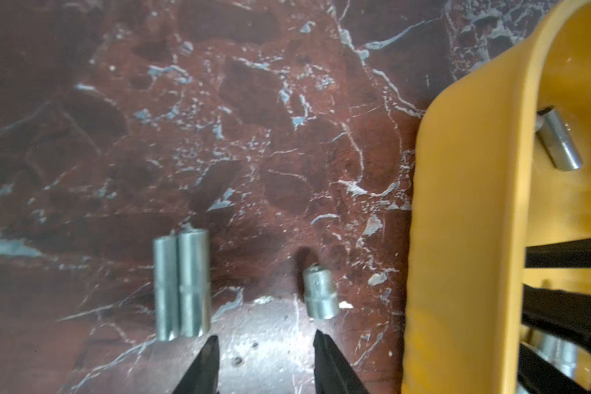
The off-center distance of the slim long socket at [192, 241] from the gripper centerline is 3.6 cm to the left.
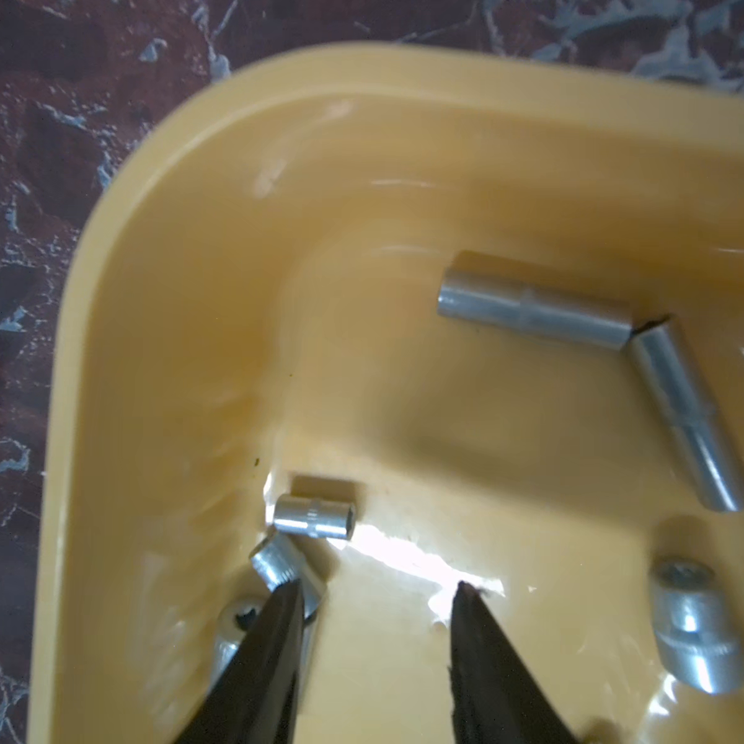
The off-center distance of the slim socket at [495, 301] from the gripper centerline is 3.0 cm to the right.
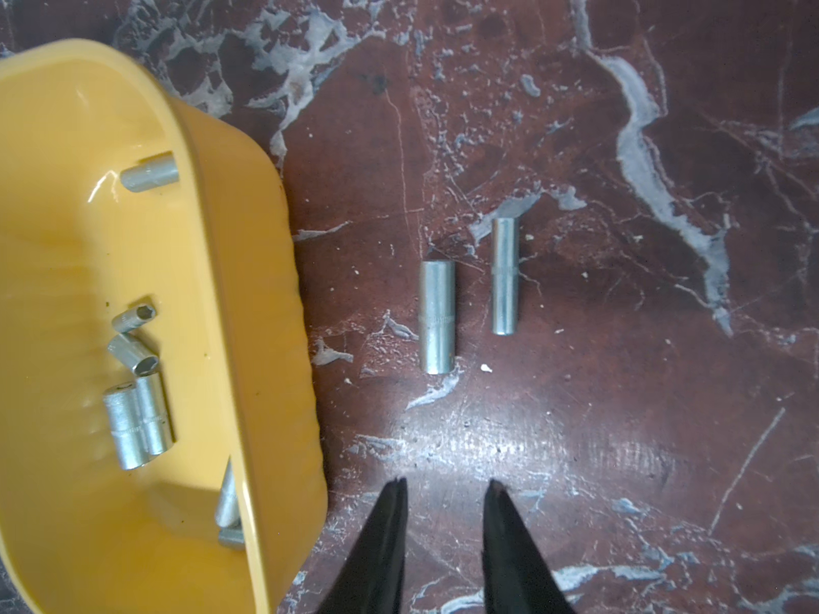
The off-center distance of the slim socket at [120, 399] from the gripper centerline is 19.4 cm to the left.
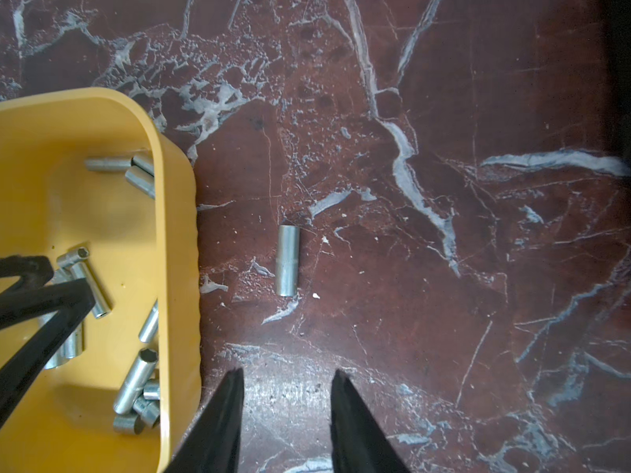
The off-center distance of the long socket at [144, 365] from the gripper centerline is 10.9 cm to the left.
